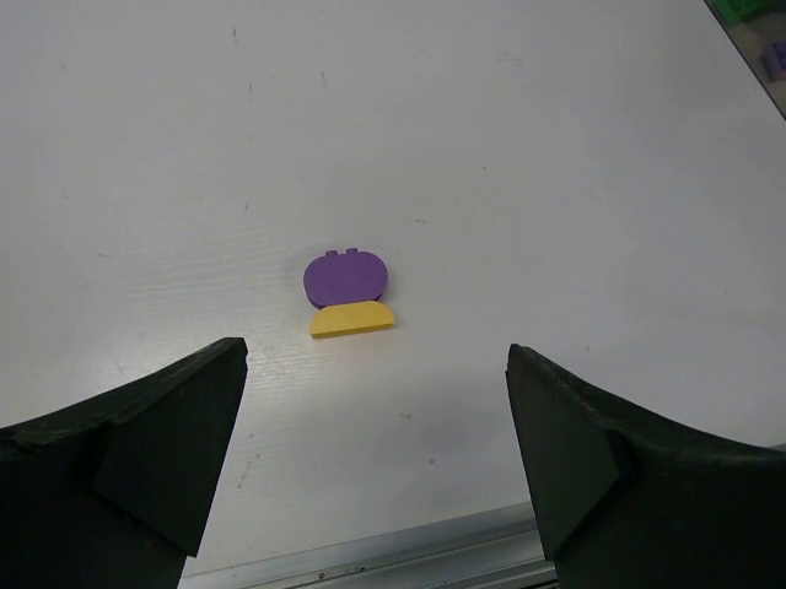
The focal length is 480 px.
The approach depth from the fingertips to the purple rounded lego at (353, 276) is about 0.160 m.
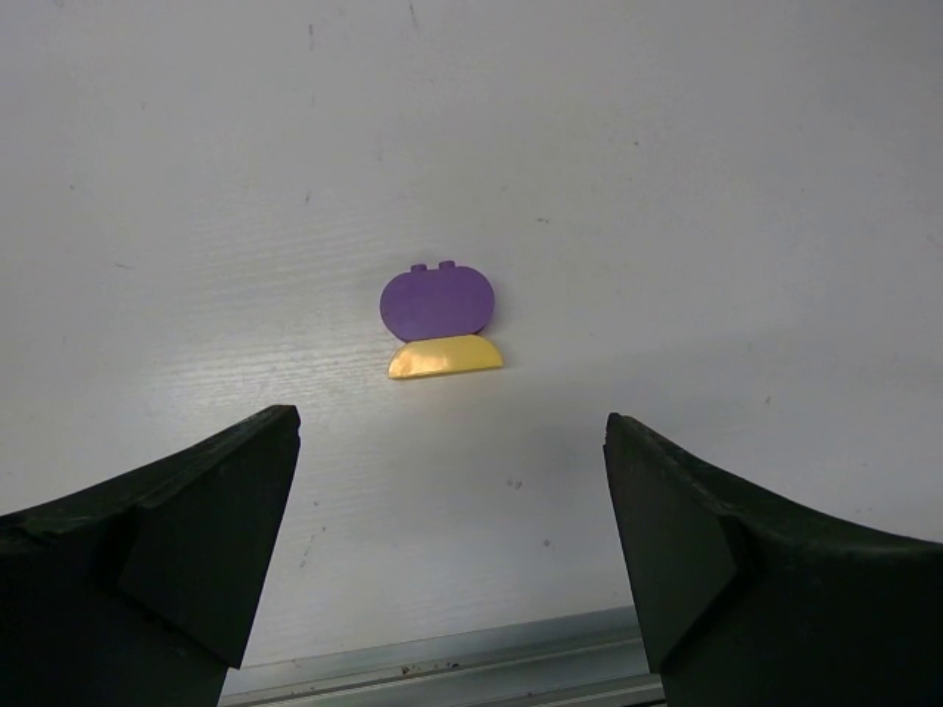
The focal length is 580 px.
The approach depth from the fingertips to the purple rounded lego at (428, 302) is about 0.144 m.
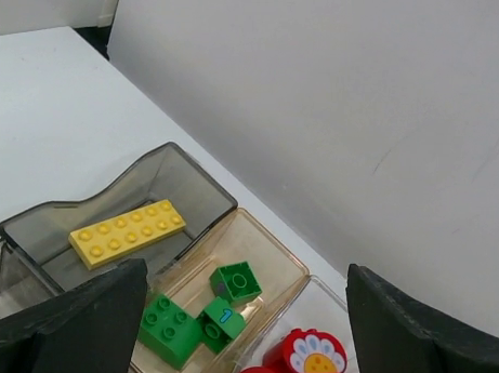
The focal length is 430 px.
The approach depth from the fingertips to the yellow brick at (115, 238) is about 0.124 m.
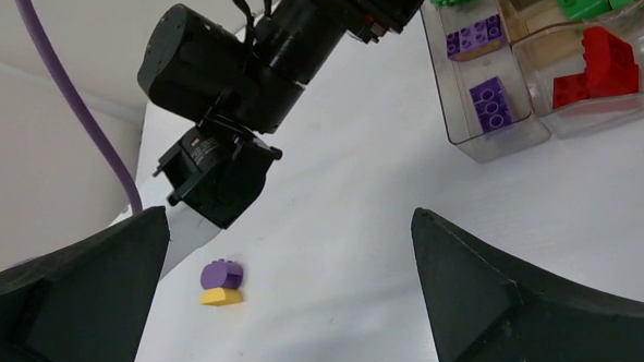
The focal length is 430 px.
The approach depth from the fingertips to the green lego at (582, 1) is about 0.295 m.
